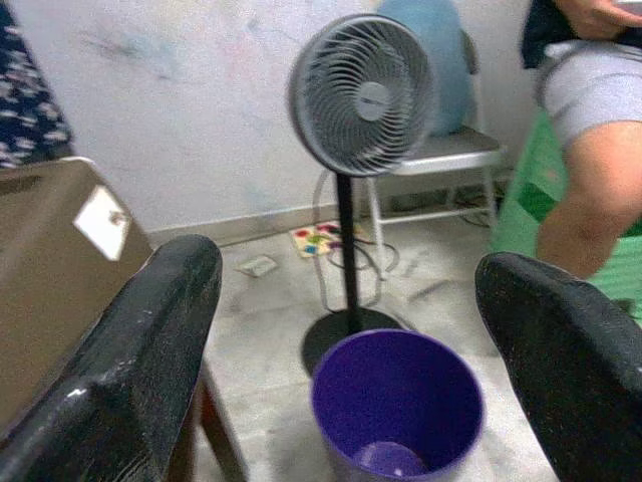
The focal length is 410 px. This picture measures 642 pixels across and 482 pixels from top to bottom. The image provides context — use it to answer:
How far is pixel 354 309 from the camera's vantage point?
3.308 feet

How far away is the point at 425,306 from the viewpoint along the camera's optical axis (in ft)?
3.982

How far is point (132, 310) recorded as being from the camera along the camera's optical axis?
65 mm

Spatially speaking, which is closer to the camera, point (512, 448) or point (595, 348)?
point (595, 348)

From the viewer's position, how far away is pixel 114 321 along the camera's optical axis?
63 millimetres

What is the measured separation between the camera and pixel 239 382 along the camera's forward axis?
1.037 meters

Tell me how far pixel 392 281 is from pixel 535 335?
1258mm

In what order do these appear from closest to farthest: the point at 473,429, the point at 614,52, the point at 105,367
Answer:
the point at 105,367 < the point at 473,429 < the point at 614,52

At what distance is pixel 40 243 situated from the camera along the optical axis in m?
0.304

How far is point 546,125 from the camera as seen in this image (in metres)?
1.011

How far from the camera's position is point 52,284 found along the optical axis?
0.295m

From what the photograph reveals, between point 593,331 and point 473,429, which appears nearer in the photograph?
point 593,331

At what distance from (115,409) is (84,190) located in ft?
1.347

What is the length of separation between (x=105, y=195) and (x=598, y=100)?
2.743 ft

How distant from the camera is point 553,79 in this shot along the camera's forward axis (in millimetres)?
851

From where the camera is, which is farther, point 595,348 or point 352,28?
point 352,28

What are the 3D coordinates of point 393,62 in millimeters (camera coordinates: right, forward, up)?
(118, 669, 297)

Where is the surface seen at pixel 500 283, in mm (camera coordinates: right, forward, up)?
(40, 92, -9)

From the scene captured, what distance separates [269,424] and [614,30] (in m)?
1.082

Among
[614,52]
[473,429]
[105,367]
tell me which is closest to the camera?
[105,367]

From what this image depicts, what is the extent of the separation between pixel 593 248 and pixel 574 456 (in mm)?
788

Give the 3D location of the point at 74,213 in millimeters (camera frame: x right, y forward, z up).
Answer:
(-224, 366, 27)

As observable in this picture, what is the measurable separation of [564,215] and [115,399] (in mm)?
822
